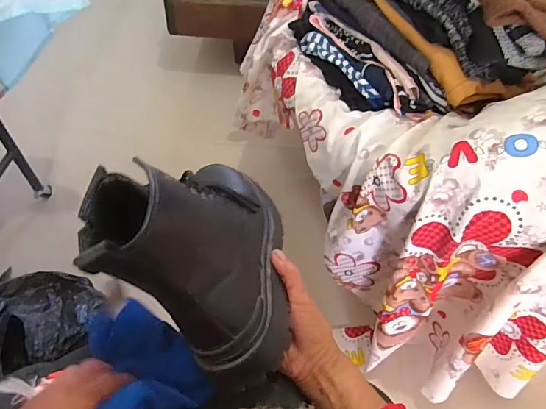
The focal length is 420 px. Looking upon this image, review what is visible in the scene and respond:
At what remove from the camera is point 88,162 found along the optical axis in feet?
3.801

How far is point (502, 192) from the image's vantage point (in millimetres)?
538

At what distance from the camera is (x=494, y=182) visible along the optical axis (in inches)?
21.18

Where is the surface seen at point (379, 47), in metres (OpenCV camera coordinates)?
(0.172, -0.255, 0.688)

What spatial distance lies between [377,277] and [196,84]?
0.982 m

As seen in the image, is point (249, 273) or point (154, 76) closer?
point (249, 273)

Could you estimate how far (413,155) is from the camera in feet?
1.973

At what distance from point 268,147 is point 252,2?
386mm

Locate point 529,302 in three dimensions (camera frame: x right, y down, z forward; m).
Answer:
(0.398, 0.152, 0.658)

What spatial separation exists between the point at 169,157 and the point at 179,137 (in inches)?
3.23

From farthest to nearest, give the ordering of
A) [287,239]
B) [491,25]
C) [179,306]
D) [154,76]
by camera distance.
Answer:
[154,76]
[287,239]
[491,25]
[179,306]

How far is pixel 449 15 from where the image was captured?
0.603 metres

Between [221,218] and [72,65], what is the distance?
119.1 centimetres

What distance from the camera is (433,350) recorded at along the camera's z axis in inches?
34.11

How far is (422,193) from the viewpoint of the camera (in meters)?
0.592

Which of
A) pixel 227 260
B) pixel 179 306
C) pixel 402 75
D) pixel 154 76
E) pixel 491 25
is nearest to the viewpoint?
pixel 179 306

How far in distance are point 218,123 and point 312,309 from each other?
1.165 m

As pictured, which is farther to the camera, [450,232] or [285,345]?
[450,232]

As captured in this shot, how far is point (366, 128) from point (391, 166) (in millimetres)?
90

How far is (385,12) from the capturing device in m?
0.667

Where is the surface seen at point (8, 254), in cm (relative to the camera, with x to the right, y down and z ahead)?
(-57.9, 10.9, 92.8)

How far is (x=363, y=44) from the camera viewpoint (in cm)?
70.7

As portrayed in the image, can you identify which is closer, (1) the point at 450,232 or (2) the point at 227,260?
(2) the point at 227,260
